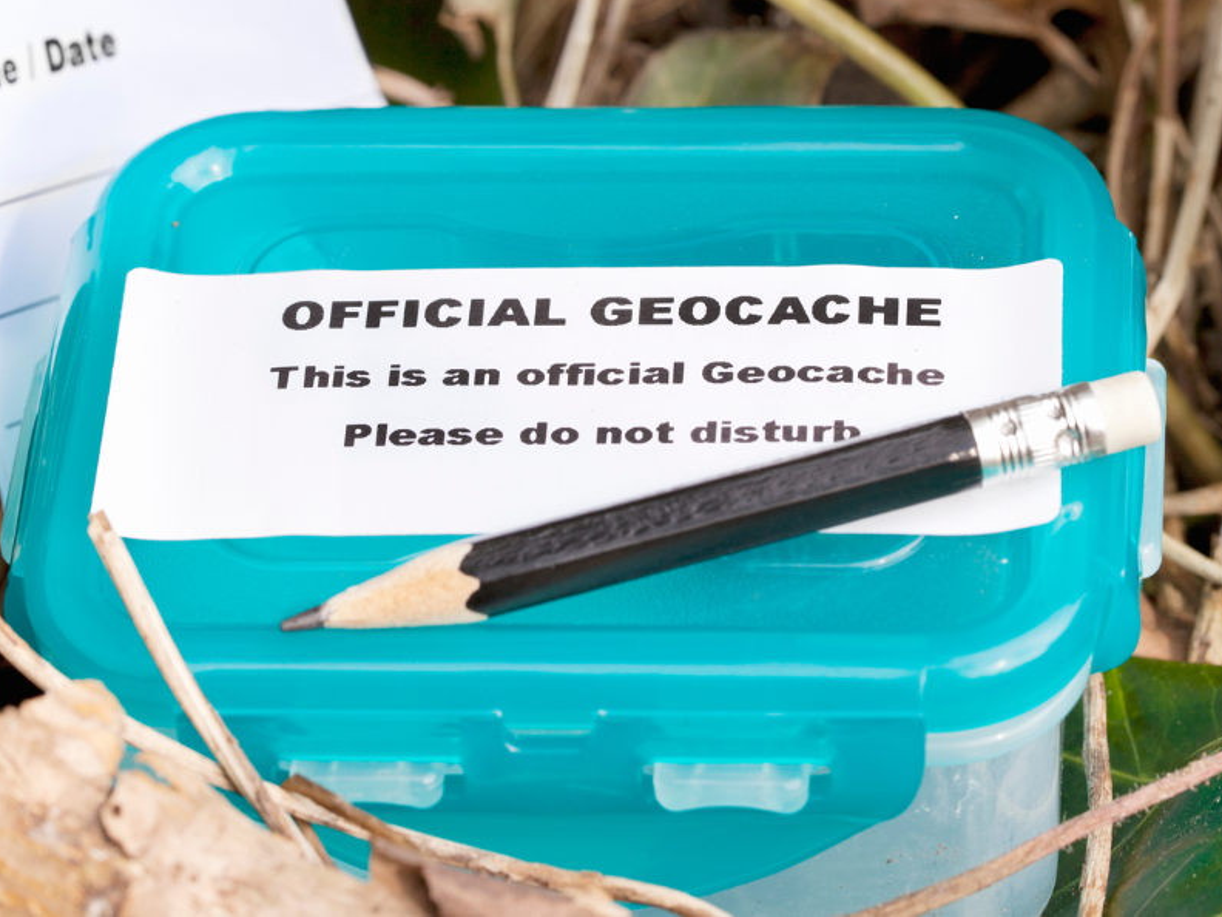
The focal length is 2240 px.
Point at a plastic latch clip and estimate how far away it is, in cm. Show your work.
Location: (735, 786)
Opposite edges: (651, 786), (827, 771)
Size in pixels = sqrt((827 - 651)^2 + (786 - 771)^2) = 177 px
Real size: about 1.7 cm
Depth = focal length * real size / size in pixels = 2240 * 1.7 / 177 = 21.5 cm
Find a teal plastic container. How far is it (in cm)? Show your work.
Location: (671, 655)
Opposite edges: (23, 451), (1153, 525)
Size in pixels = sqrt((1153 - 23)^2 + (525 - 451)^2) = 1132 px
Real size: about 11.0 cm
Depth = focal length * real size / size in pixels = 2240 * 11.0 / 1132 = 21.8 cm
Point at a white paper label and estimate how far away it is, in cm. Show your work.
Location: (543, 388)
Opposite edges: (107, 417), (1054, 358)
Size in pixels = sqrt((1054 - 107)^2 + (417 - 358)^2) = 949 px
Real size: about 9.5 cm
Depth = focal length * real size / size in pixels = 2240 * 9.5 / 949 = 22.4 cm
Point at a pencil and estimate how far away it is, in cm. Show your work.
Location: (746, 507)
Opposite edges: (280, 624), (1153, 402)
Size in pixels = sqrt((1153 - 280)^2 + (624 - 402)^2) = 901 px
Real size: about 8.5 cm
Depth = focal length * real size / size in pixels = 2240 * 8.5 / 901 = 21.1 cm
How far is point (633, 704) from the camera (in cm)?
20.9
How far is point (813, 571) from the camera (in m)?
0.215
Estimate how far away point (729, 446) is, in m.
0.219
